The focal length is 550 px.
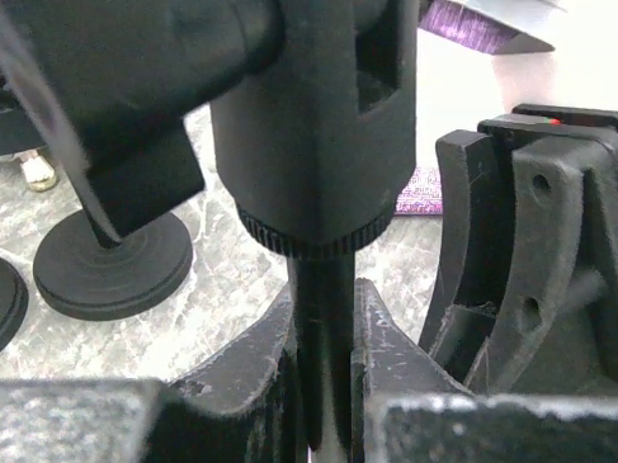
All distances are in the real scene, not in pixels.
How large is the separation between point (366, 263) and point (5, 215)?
0.977 feet

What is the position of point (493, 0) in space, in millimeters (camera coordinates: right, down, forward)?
(47, -59, 134)

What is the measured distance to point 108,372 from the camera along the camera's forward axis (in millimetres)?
370

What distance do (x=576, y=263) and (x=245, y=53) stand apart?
0.344 feet

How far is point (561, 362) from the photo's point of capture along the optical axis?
14.0 cm

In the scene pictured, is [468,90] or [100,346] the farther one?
[468,90]

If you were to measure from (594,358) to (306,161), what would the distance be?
11.4 cm

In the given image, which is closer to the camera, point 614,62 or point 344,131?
point 344,131

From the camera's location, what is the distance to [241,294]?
41.5 cm

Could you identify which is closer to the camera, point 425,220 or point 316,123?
point 316,123

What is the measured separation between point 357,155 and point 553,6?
97 millimetres

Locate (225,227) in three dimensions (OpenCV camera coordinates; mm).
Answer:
(-68, -3, 464)

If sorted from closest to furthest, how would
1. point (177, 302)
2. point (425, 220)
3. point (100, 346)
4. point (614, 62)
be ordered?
1. point (100, 346)
2. point (177, 302)
3. point (425, 220)
4. point (614, 62)

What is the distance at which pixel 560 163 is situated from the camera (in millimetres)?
120

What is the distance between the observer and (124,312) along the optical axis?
1.299 ft

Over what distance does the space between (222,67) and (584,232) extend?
102 millimetres

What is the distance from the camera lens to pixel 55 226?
0.437 meters

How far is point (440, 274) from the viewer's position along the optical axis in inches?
7.05

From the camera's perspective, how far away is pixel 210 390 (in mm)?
75

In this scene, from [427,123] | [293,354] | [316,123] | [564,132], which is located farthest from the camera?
[427,123]

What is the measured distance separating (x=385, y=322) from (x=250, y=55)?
0.062 metres

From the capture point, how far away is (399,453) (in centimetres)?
3.2

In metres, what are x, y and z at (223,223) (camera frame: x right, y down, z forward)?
(-0.070, -0.007, 0.468)
